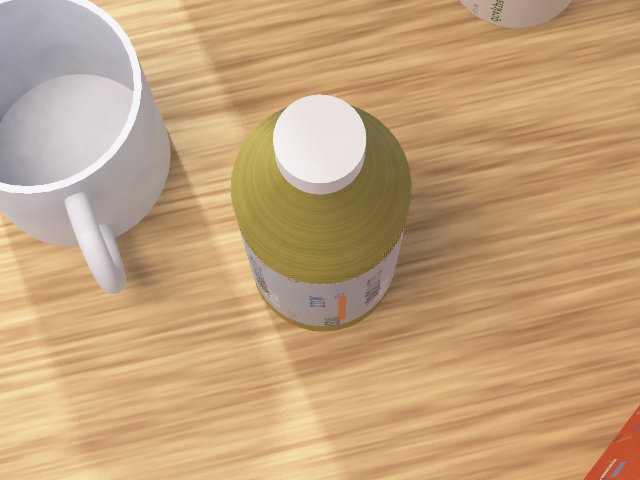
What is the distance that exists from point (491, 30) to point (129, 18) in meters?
0.177

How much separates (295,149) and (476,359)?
19.8 centimetres

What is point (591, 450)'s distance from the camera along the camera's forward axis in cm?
53.9

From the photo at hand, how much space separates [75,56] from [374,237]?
0.204 meters

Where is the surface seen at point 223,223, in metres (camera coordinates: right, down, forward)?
(-0.045, -0.008, 0.565)

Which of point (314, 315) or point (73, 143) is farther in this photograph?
point (73, 143)

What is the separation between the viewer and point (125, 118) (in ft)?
1.884

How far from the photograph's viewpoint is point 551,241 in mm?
562

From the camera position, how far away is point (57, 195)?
0.484 m

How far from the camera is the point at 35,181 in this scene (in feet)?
1.860

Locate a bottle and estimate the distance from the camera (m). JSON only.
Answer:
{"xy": [321, 211], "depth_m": 0.410}

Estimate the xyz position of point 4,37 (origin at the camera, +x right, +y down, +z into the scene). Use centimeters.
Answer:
(-13.7, -8.8, 52.2)

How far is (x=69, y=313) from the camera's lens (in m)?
0.556

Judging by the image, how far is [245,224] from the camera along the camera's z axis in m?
0.434

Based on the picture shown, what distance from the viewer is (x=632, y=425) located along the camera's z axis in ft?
1.704

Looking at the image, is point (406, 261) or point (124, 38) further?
point (406, 261)

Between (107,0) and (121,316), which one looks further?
(107,0)

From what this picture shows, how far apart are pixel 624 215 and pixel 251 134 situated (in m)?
0.208
